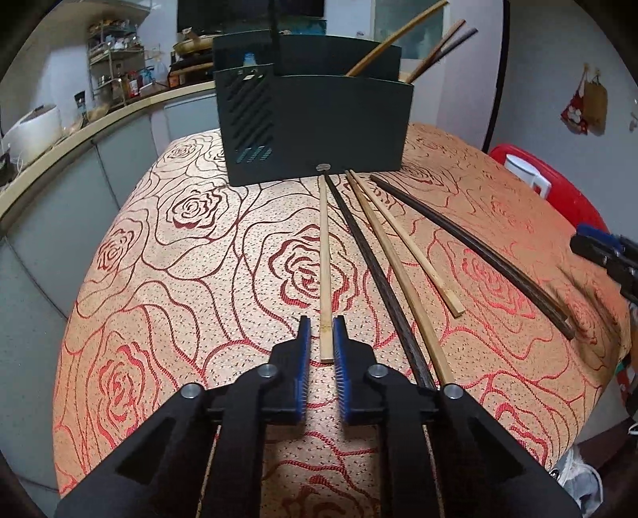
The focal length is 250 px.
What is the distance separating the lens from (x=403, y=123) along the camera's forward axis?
23.4 centimetres

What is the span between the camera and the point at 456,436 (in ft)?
0.154

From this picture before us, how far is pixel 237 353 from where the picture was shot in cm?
11.9

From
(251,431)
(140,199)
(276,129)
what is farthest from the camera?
(140,199)

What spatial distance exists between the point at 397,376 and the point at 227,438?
0.188 feet

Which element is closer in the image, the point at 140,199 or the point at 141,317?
the point at 141,317

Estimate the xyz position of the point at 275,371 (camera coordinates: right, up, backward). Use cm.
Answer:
(-1.5, -3.7, -7.8)

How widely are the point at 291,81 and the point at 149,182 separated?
235 millimetres

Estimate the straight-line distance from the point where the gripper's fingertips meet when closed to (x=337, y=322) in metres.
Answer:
0.019

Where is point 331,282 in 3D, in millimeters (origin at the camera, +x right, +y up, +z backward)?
(8, -11, -155)

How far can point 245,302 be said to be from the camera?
142 mm

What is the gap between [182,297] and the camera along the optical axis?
5.59 inches

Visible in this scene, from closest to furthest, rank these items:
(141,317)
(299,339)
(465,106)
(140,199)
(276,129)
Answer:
1. (299,339)
2. (141,317)
3. (276,129)
4. (140,199)
5. (465,106)

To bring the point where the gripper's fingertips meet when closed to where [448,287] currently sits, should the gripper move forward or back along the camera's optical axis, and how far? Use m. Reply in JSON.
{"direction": "forward", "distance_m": 0.020}

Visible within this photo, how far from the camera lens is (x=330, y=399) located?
10.4cm

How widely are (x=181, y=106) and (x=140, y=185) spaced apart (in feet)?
2.764

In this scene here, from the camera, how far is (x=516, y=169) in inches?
20.58

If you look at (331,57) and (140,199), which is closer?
(331,57)

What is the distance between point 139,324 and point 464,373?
0.198m

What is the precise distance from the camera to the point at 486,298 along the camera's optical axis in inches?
5.77

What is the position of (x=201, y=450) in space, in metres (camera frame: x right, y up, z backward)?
(-0.035, -0.055, -0.051)

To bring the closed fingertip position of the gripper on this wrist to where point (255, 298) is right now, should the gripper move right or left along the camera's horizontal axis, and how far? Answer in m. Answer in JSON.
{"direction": "left", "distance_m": 0.038}

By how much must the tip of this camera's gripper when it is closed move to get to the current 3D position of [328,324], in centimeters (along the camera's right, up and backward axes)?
(0.6, 0.1, -0.3)

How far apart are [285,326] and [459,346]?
0.103m

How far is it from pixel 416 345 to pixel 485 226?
17.0 centimetres

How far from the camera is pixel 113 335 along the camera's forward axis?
0.115m
